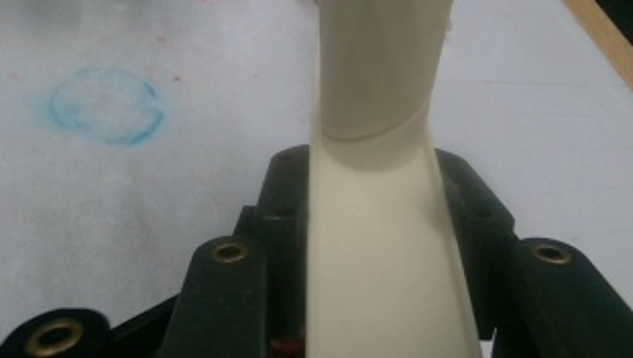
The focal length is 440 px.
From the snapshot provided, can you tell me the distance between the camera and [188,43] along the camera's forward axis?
24.1 cm

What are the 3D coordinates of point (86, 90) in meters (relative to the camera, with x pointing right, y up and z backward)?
(-0.107, 0.041, -0.207)

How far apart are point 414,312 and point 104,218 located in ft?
0.473

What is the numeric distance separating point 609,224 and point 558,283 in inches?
9.60

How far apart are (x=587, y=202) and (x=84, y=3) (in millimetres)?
311

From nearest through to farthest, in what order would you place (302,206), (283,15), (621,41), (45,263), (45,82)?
(302,206), (45,263), (45,82), (283,15), (621,41)

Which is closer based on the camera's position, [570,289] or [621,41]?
[570,289]

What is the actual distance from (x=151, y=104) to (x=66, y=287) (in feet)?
0.301

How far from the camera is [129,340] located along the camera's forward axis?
0.215 feet

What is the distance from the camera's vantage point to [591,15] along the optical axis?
17.44 inches

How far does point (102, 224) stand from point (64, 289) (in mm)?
28

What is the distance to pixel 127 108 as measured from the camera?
208mm

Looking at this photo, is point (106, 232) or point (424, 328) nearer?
point (424, 328)

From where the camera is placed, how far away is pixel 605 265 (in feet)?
0.797

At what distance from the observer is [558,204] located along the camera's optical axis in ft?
0.845

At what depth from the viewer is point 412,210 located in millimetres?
88

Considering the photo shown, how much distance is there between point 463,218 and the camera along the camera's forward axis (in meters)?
0.083

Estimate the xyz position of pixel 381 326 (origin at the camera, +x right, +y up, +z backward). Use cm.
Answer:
(1.1, -2.4, -7.3)

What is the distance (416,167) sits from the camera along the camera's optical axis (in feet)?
0.312

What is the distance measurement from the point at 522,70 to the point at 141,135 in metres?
0.270

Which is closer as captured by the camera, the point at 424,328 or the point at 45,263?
the point at 424,328

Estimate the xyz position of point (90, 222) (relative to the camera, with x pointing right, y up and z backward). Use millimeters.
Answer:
(-88, -17, -176)

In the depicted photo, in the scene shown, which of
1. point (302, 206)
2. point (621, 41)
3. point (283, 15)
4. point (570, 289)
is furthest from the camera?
point (621, 41)
